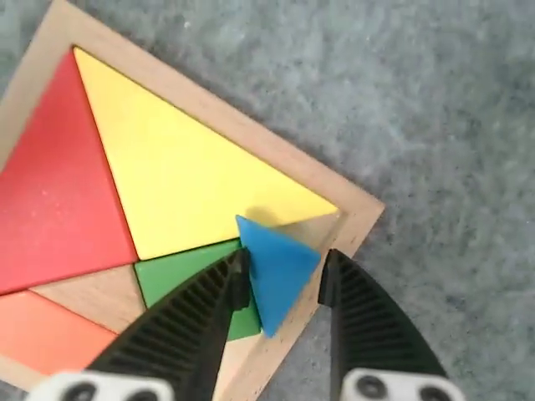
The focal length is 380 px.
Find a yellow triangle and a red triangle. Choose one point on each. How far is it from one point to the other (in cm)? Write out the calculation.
Yellow triangle: pixel (185, 159), depth ≈ 12.4 cm
Red triangle: pixel (58, 192), depth ≈ 12.4 cm
Offset in the image plane ≈ 4.2 cm
Depth offset = 12.4 - 12.4 = 0.0 cm
Straight-line distance = √(offset in the image plane² + depth offset²) = √(4.2² + 0.0²) = 4.2 cm
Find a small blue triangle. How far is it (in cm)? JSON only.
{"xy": [276, 263], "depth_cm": 12.3}
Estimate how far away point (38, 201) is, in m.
0.12
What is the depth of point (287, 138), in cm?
13.1
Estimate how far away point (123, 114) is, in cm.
12.1
